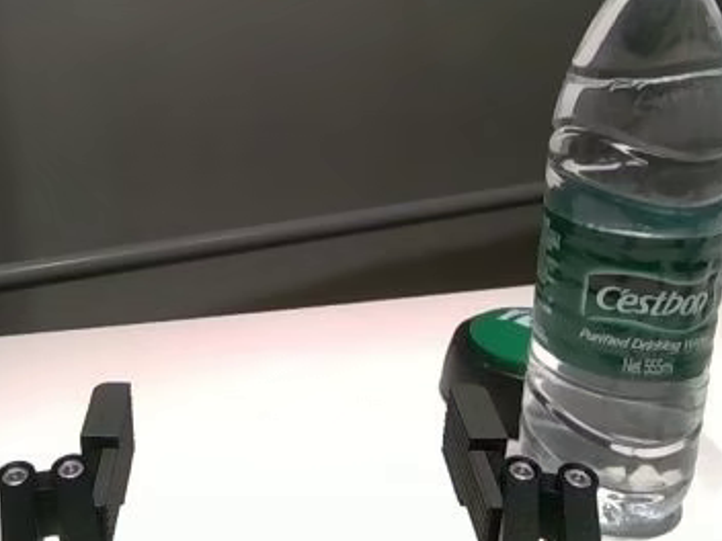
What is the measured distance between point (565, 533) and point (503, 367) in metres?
0.24

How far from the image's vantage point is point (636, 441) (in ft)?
1.02

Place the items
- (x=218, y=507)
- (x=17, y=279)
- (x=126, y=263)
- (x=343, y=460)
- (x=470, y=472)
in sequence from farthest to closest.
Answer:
(x=126, y=263) → (x=17, y=279) → (x=343, y=460) → (x=218, y=507) → (x=470, y=472)

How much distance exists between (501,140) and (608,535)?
80.4cm

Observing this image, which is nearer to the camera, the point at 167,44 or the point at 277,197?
the point at 167,44

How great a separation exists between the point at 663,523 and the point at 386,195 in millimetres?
726

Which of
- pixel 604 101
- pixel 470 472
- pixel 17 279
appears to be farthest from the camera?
pixel 17 279

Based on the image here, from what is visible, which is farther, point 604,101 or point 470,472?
point 604,101

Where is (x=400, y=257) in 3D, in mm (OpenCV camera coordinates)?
(49, -20, 1076)

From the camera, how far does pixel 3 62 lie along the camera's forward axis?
752 mm

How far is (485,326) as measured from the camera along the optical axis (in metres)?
0.41

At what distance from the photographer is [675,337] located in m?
0.29

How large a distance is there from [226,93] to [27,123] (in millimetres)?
220

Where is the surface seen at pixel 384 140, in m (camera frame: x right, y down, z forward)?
(0.027, -0.162, 0.995)

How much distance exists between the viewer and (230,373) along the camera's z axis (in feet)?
1.39

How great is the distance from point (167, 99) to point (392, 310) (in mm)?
457

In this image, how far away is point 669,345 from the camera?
29.6 cm

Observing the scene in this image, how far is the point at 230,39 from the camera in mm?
856

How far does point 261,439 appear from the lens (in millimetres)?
372

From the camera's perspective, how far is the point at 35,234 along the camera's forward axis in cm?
82.9

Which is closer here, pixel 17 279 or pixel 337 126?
pixel 17 279

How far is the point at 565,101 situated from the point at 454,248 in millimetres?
823

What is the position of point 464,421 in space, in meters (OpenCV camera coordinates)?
(0.019, 0.029, 0.164)
